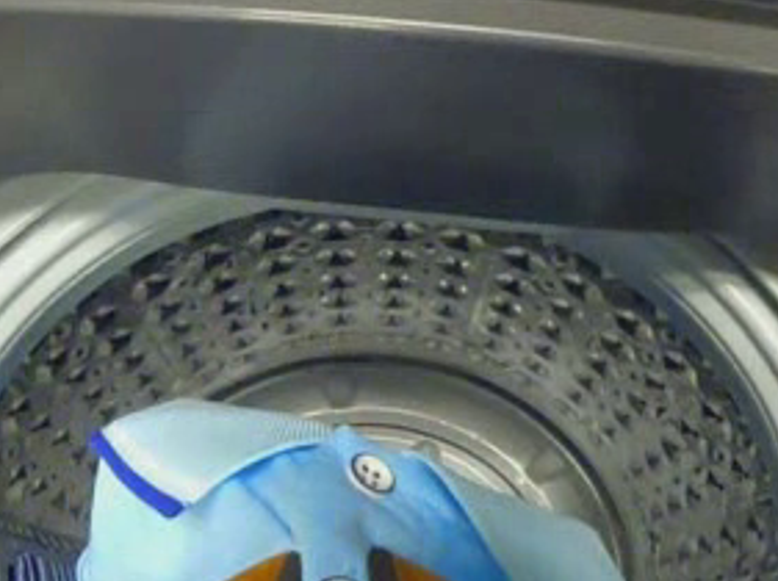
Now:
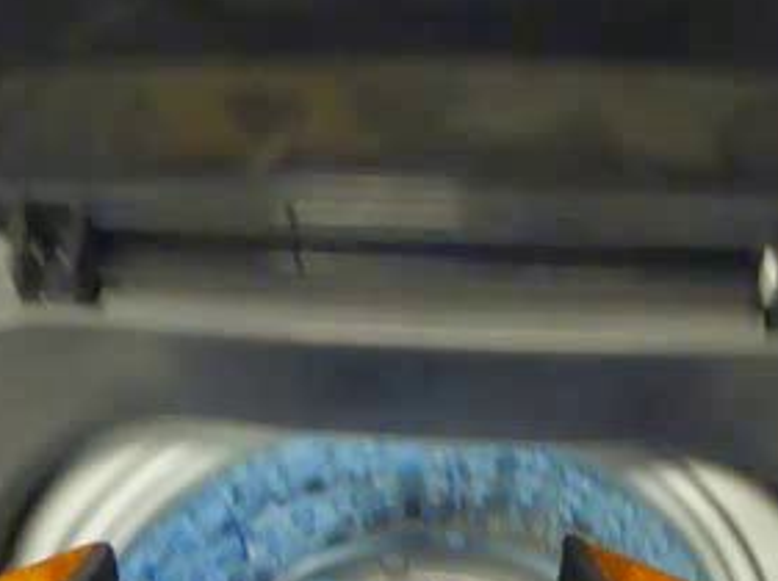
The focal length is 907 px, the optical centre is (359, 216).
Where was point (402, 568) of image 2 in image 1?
[349, 393]
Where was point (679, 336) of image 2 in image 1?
out of view
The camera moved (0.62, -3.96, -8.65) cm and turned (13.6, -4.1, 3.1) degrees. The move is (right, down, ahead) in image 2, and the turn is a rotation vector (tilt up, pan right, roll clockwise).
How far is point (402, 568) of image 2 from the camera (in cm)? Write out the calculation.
In image 1: (349, 393)
Lens distortion: too large to triangulate
Estimated depth ≈ 27.0 cm
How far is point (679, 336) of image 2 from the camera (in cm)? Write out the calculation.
In image 1: out of view, so can't triangulate
Estimated depth ≈ 23.6 cm
